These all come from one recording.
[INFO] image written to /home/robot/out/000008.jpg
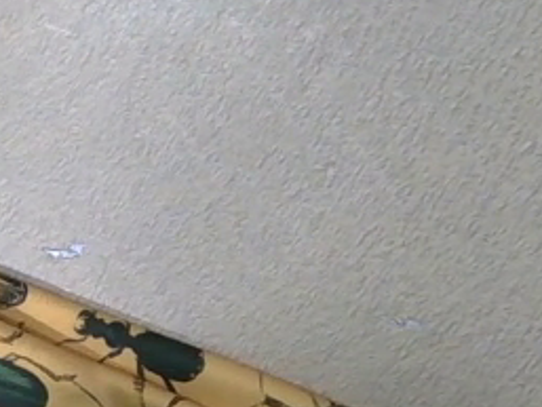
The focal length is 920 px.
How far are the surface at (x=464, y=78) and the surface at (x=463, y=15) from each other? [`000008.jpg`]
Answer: It's about 0.8 centimeters.
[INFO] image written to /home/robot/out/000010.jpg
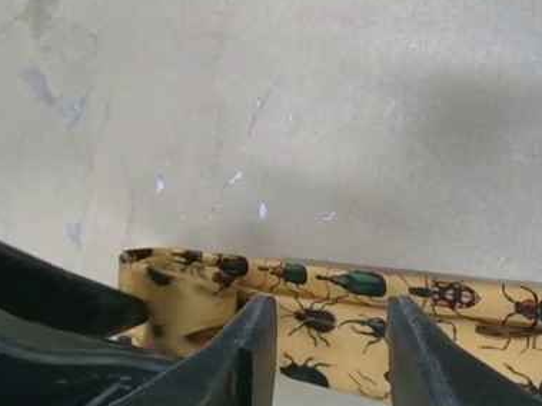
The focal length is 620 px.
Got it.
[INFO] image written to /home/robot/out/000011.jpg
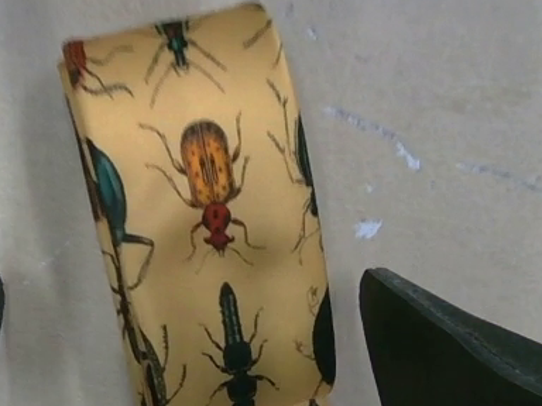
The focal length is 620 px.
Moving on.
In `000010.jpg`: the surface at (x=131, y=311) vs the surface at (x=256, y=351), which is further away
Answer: I'd go with the surface at (x=131, y=311).
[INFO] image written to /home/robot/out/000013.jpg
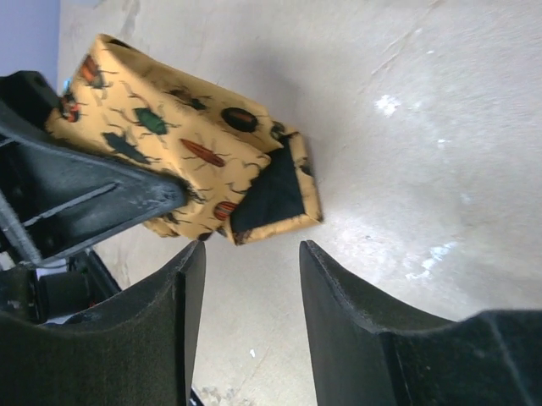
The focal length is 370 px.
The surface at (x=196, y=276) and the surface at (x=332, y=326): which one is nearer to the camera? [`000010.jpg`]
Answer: The surface at (x=332, y=326) is nearer.
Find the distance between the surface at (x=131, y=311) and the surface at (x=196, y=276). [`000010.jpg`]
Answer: My estimate is 3.6 centimeters.
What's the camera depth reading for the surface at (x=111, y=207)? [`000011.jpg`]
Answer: Approximately 11.2 centimeters.
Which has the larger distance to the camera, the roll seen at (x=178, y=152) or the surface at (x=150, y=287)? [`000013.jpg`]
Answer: That would be the roll seen at (x=178, y=152).
